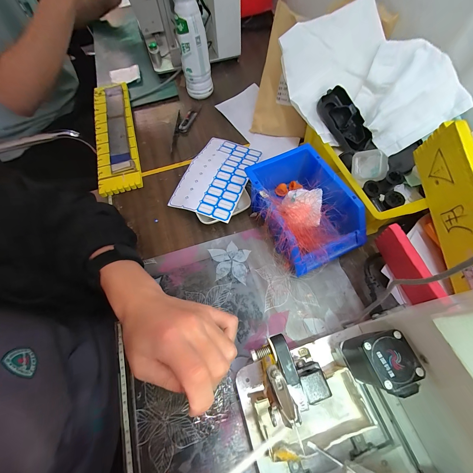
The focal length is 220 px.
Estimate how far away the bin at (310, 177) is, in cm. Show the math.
Edge pixels: (274, 156), (340, 256)
Actual size ≈ 19.1 cm
Size in pixels = √((340 - 274)² + (256 - 156)²) = 120 px
Distance from the camera = focal length × actual size / size in pixels = 220 × 19.1 / 120 = 35.0 cm
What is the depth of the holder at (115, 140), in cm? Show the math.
Edge pixels: (106, 85), (121, 193)
Actual size ≈ 24.6 cm
Size in pixels = √((121 - 106)² + (193 - 85)²) = 109 px
Distance from the camera = focal length × actual size / size in pixels = 220 × 24.6 / 109 = 49.7 cm
